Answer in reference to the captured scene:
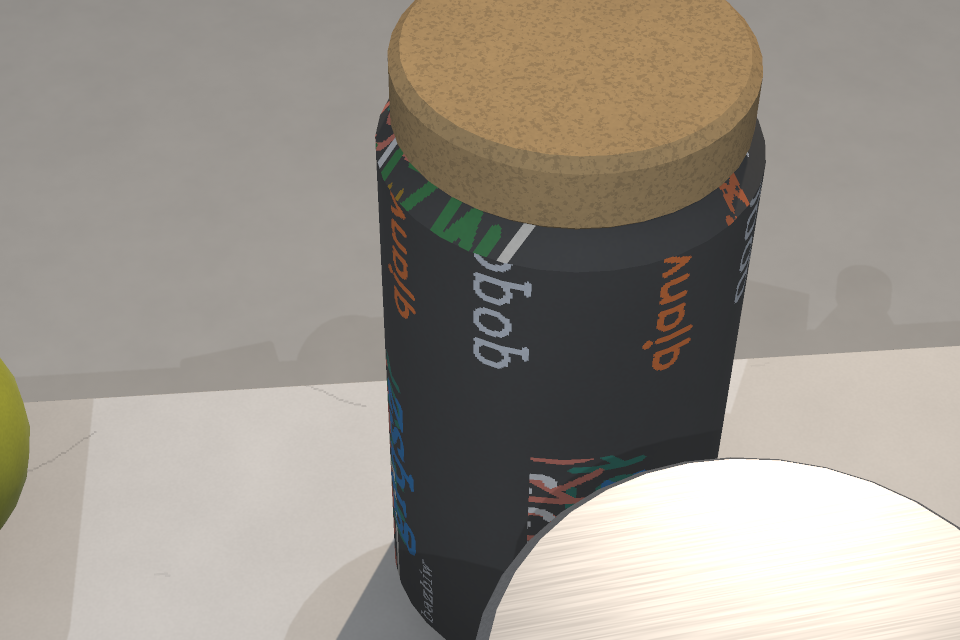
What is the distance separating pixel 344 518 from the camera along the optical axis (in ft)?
1.27

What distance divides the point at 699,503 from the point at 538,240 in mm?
54

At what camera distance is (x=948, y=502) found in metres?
0.39

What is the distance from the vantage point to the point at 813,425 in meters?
0.41

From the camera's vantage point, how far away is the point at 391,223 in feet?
0.95

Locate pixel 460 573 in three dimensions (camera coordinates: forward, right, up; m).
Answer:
(0.335, -0.004, -0.051)

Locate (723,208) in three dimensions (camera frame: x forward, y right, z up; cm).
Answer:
(27.7, 4.0, 1.8)

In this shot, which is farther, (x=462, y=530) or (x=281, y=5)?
(x=281, y=5)

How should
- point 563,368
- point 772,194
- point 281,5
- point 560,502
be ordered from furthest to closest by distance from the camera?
point 281,5, point 772,194, point 560,502, point 563,368

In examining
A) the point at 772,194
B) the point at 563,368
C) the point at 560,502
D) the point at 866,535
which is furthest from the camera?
the point at 772,194

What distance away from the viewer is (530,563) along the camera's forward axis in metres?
0.23

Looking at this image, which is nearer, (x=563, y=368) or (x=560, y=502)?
(x=563, y=368)

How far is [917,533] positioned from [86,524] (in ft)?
0.70

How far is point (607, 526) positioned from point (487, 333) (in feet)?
0.18

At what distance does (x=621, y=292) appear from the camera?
0.27 m

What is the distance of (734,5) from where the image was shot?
197.9cm

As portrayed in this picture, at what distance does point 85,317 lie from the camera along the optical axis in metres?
1.60

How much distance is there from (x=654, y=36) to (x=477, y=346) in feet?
0.20

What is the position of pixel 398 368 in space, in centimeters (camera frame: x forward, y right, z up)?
(31.3, -1.5, -0.9)

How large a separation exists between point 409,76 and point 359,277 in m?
1.38

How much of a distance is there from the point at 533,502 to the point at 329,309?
1312mm

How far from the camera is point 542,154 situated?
0.26 meters
